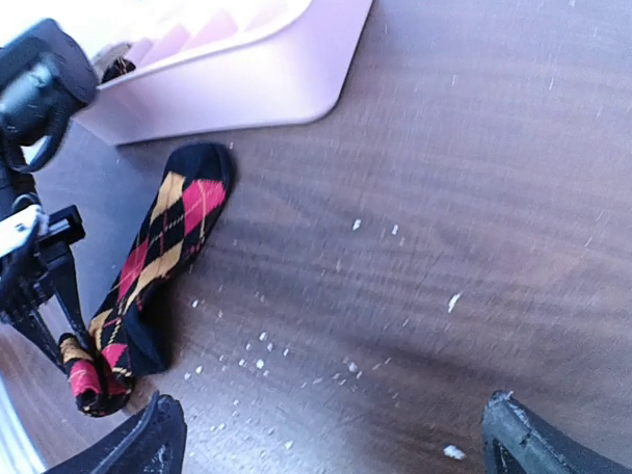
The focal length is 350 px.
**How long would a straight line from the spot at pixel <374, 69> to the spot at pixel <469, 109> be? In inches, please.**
roughly 3 in

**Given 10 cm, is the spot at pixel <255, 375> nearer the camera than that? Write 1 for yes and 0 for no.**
0

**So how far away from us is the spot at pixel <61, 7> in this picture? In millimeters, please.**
roughly 489 mm

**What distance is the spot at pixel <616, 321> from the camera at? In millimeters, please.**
roughly 115 mm

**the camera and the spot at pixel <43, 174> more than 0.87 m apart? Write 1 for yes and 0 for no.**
0

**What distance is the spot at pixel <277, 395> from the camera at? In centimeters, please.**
roughly 16 cm

